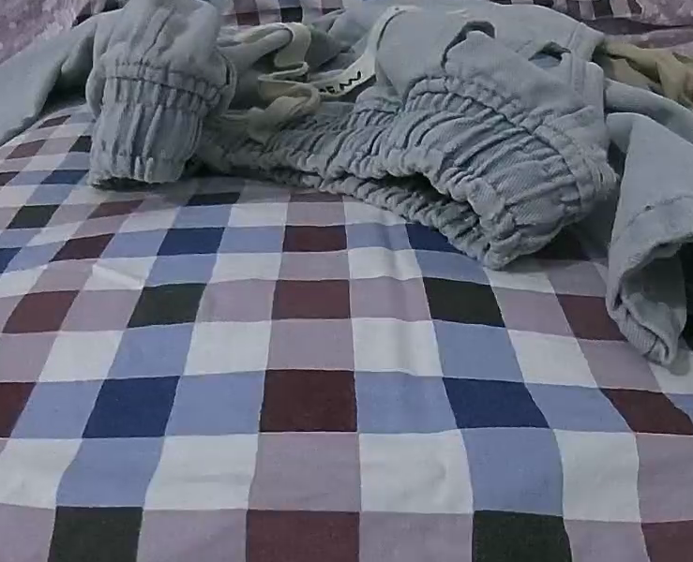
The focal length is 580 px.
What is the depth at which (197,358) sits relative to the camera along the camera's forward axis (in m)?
0.16

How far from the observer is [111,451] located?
0.13 m

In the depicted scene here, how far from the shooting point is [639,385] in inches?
6.18

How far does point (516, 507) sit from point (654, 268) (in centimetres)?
9.9

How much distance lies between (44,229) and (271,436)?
0.18m

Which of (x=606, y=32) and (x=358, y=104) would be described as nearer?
(x=358, y=104)

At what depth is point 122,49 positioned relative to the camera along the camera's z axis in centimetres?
24.1

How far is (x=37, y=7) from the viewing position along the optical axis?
53.7 centimetres

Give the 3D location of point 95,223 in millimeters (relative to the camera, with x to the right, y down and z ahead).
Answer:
(-113, -32, 248)

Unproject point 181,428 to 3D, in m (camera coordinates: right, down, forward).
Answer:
(-0.041, 0.035, 0.135)

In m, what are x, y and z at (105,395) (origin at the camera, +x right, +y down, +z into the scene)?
(-0.066, 0.029, 0.147)

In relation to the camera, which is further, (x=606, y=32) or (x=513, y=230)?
(x=606, y=32)

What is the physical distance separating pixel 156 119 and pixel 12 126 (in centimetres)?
21.4

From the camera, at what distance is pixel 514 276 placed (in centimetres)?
20.0

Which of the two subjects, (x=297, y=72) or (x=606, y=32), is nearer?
(x=297, y=72)

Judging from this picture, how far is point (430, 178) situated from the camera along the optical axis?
20.6 cm

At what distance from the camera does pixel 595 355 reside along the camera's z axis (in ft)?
0.55

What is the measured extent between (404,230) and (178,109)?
11.5 cm

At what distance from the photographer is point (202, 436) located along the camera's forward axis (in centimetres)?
13.3

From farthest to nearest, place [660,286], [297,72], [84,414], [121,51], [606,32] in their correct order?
1. [606,32]
2. [297,72]
3. [121,51]
4. [660,286]
5. [84,414]

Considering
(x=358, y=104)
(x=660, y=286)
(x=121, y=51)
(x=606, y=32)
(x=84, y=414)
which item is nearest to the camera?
(x=84, y=414)

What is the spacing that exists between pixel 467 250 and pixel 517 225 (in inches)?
0.97

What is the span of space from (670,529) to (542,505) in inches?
1.38
